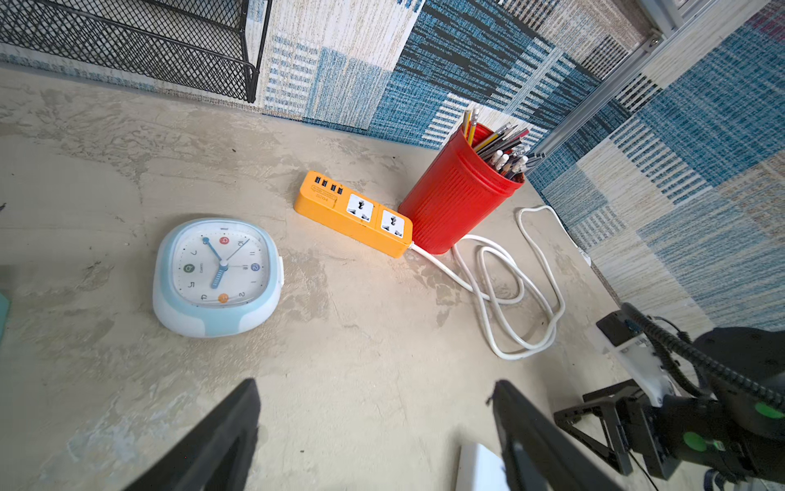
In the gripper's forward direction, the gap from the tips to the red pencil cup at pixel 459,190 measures 10.8in.
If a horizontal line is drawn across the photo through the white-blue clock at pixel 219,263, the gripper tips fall below it.
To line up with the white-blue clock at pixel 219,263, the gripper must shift left.
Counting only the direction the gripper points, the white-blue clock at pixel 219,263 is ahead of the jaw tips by 5.4in.
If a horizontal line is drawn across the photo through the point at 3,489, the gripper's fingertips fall above it.
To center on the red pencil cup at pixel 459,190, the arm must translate right.
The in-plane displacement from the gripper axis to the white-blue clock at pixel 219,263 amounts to 5.3in left and 1.4in down.
